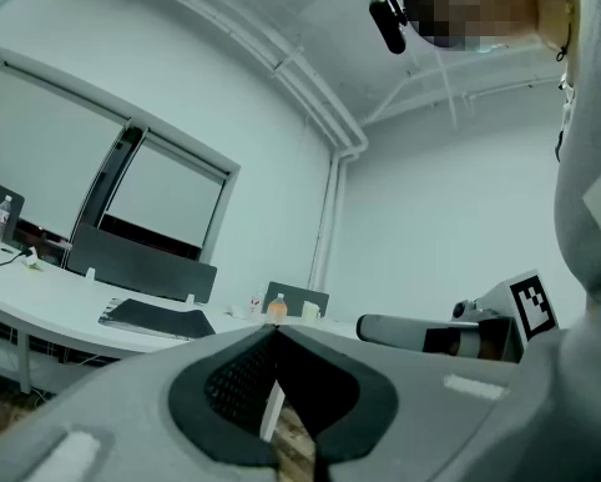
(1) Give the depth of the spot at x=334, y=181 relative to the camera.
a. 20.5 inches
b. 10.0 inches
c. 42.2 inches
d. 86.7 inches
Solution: d. 86.7 inches
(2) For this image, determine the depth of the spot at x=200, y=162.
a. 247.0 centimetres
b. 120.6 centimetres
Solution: b. 120.6 centimetres
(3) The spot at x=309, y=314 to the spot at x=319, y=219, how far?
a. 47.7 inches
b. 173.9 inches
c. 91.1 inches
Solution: a. 47.7 inches
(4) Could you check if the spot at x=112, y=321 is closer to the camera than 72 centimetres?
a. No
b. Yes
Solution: b. Yes
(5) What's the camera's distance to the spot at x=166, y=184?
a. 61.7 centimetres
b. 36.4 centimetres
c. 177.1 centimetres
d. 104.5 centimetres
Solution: d. 104.5 centimetres
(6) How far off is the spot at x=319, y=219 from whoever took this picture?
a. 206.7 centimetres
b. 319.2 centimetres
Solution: a. 206.7 centimetres
